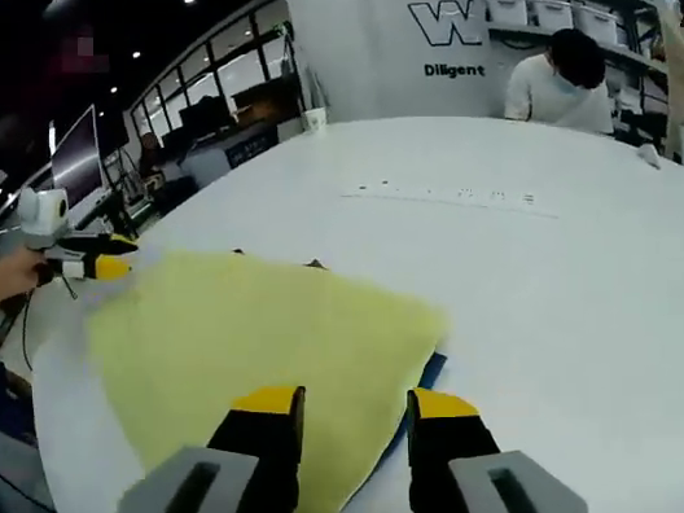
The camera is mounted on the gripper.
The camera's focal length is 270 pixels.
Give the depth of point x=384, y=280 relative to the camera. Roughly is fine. I'd estimate 23 cm.
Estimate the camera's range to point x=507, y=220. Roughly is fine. Point x=507, y=220 sits about 26 cm away.
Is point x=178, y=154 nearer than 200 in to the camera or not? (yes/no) Yes
